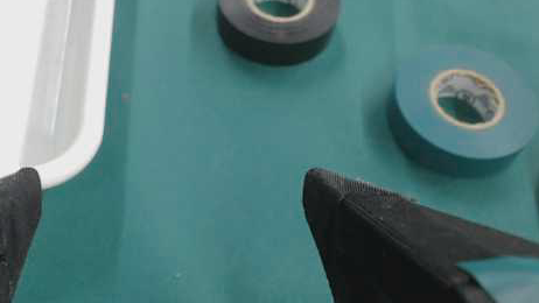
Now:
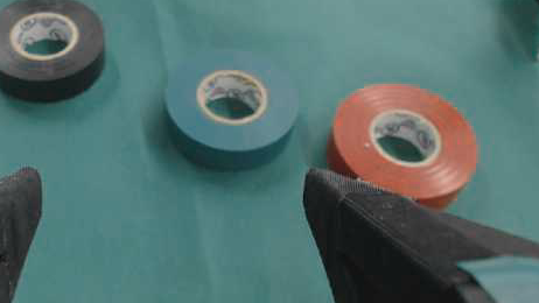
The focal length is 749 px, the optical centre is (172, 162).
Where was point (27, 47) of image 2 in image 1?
[258, 5]
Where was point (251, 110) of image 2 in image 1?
[480, 116]
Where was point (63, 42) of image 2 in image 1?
[294, 7]
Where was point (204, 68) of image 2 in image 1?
[439, 62]
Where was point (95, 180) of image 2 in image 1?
[306, 154]
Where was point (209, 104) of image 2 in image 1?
[438, 100]
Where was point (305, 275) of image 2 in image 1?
hidden
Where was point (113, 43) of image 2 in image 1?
[344, 18]
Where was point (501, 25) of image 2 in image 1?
out of view
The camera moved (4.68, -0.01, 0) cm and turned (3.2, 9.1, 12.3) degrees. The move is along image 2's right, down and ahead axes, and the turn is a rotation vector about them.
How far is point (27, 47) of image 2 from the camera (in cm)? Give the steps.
Match in image 1: (258, 5)
Lens distortion: small
Corrected for the turn = (258, 5) rotated by (-3.2, -9.1, -12.3) degrees = (109, 46)
Disparity in x = 109 − 27 = 82 px
Pixels from centre = 109 − 172 = -63 px
Depth = (focal length × move right − pixels from centre × move ahead) ÷ disparity = (749 × 4.68 − (-63) × 0) ÷ 82 = (3505.32 − 0) ÷ 82 = 3505.32 ÷ 82 = 42.7 cm
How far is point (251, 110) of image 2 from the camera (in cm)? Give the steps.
Match in image 1: (480, 116)
Lens distortion: small
Corrected for the turn = (480, 116) rotated by (-3.2, -9.1, -12.3) degrees = (337, 110)
Disparity in x = 337 − 251 = 86 px
Pixels from centre = 337 − 172 = 165 px
Depth = (focal length × move right − pixels from centre × move ahead) ÷ disparity = (749 × 4.68 − 165 × 0) ÷ 86 = (3505.32 − 0) ÷ 86 = 3505.32 ÷ 86 = 40.8 cm
